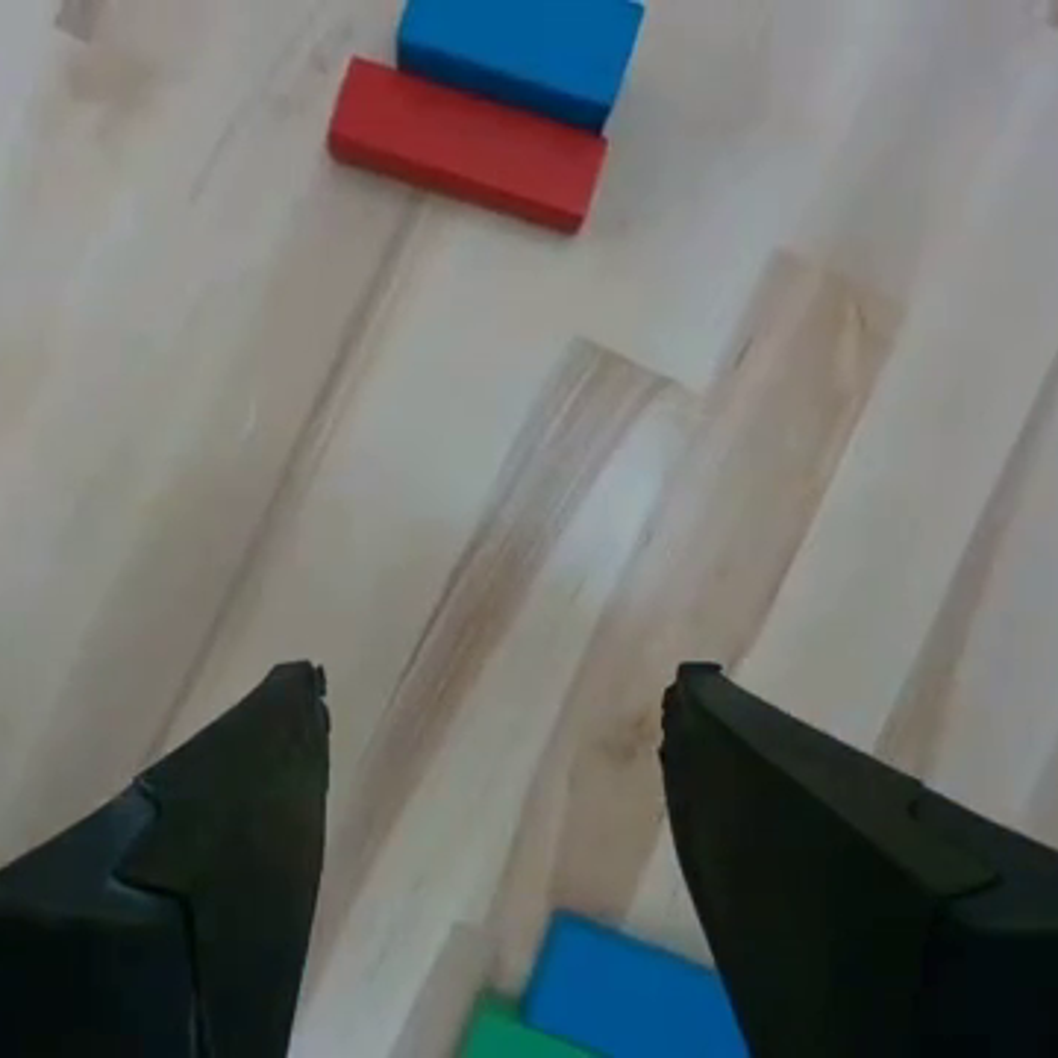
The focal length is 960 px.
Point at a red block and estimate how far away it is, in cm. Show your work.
Pixel: (483, 151)
Edges: (336, 105), (593, 188)
Size in pixels = √((593 − 336)² + (188 − 105)²) = 270 px
Actual size ≈ 7.4 cm
Depth = focal length × actual size ÷ size in pixels = 960 × 7.4 ÷ 270 = 26.3 cm
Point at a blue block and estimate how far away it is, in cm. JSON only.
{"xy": [627, 1000], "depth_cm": 25.8}
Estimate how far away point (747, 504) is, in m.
0.273
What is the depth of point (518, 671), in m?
0.273
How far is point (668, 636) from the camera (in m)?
0.273
